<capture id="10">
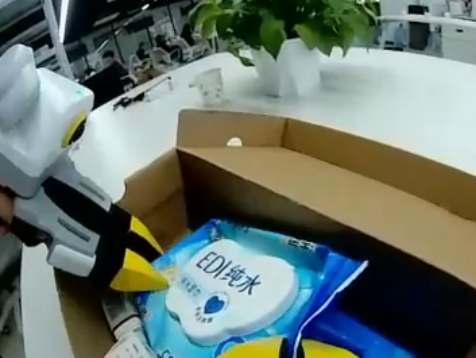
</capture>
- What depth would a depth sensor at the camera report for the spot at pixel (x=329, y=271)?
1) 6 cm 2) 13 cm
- 2
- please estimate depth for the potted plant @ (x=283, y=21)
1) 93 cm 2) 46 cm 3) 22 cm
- 2
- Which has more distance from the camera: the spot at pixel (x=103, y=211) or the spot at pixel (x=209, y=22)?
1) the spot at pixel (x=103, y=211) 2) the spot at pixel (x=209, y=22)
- 2
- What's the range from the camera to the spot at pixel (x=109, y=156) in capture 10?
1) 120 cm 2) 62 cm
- 2
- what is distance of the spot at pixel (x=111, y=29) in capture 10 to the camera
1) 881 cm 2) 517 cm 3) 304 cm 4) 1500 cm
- 2
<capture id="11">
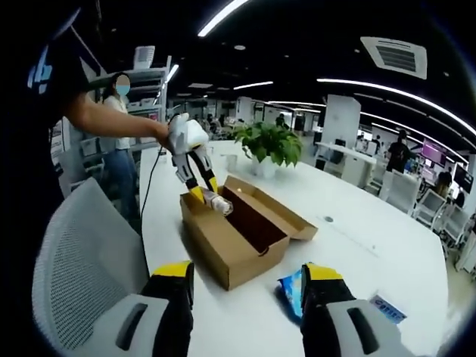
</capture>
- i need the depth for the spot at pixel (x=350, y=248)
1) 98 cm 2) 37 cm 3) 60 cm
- 2
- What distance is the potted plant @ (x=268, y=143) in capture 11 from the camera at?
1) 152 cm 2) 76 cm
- 2
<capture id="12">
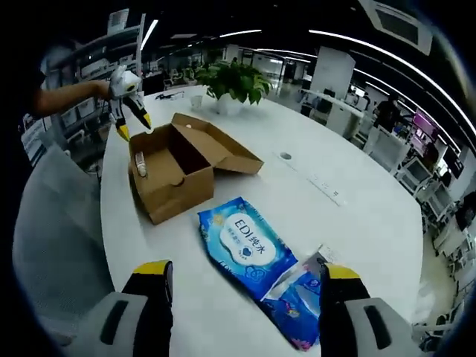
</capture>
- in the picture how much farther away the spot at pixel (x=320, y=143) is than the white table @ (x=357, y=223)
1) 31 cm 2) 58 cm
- 1
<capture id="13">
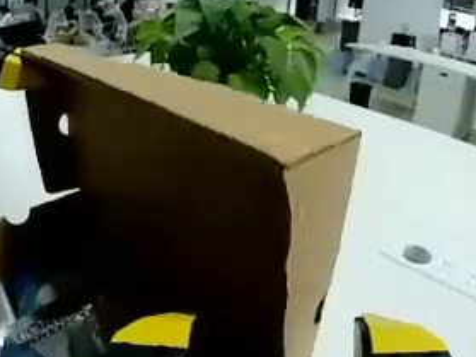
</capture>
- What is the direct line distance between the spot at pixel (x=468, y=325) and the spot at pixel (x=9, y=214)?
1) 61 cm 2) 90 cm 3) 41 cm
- 1
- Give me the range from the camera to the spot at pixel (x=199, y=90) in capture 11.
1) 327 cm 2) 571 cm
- 2
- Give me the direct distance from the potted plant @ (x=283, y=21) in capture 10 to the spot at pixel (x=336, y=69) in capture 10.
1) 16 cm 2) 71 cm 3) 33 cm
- 3
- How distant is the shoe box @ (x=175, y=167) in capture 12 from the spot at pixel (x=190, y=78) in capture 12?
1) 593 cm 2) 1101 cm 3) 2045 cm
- 1
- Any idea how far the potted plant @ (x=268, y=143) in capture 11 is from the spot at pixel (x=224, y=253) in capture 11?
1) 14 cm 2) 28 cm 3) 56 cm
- 3
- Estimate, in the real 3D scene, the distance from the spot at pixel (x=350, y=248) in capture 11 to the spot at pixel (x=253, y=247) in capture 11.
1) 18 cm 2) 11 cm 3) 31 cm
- 3
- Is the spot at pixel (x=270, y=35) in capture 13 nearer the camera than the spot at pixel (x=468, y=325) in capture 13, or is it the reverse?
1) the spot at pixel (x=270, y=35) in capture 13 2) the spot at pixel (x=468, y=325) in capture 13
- 2
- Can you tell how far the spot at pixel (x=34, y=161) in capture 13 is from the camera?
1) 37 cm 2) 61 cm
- 2
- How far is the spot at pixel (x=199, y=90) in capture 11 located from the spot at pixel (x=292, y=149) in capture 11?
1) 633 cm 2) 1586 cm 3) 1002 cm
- 1
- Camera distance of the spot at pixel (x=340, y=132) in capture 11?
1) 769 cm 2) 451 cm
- 2
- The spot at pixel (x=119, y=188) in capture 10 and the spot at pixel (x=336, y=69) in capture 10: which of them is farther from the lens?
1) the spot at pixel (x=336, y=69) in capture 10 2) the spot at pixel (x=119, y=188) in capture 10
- 1
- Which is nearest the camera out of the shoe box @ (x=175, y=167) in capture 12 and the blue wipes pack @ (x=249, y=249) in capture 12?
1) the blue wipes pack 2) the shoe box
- 1
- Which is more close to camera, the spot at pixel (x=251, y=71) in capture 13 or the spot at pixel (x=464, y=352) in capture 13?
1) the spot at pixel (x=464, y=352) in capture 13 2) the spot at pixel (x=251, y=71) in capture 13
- 1
